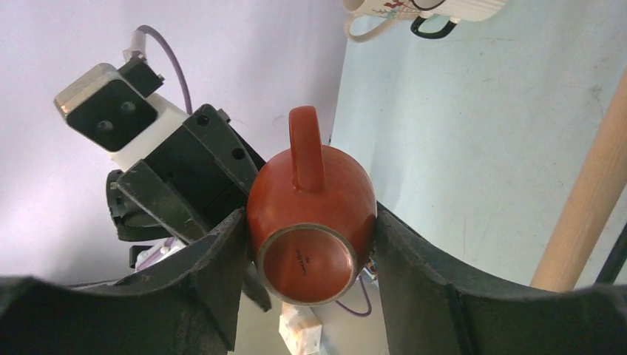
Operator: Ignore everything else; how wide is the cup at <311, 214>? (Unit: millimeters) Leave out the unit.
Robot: 57
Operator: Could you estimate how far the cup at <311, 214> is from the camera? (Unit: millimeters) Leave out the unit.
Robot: 116
